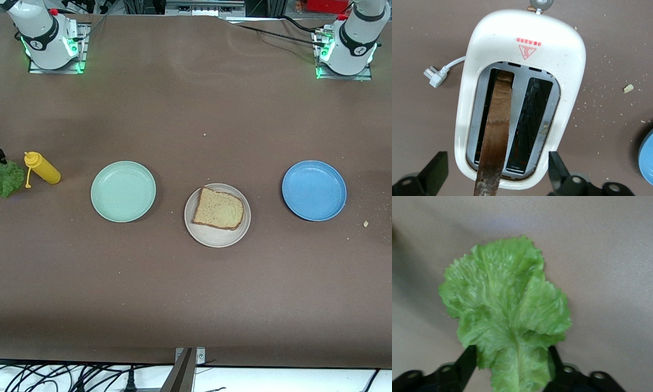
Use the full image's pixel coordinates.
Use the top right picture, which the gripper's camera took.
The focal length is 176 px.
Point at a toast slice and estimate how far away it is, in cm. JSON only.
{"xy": [497, 127], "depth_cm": 13.9}
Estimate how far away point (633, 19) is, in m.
0.300
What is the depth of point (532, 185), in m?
0.228
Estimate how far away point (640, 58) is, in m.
0.320
